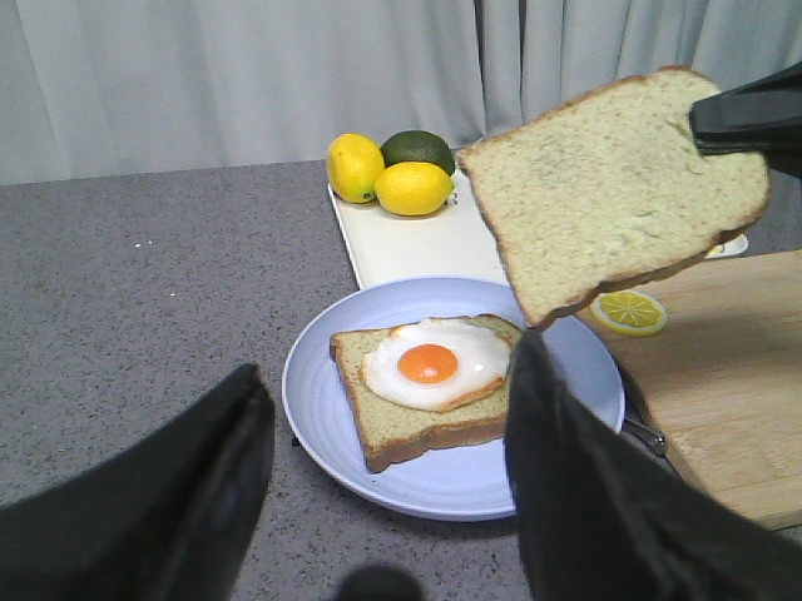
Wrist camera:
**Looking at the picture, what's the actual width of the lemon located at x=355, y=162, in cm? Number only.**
6.2

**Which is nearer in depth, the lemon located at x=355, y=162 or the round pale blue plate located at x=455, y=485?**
round pale blue plate

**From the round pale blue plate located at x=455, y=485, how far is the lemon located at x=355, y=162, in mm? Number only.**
381

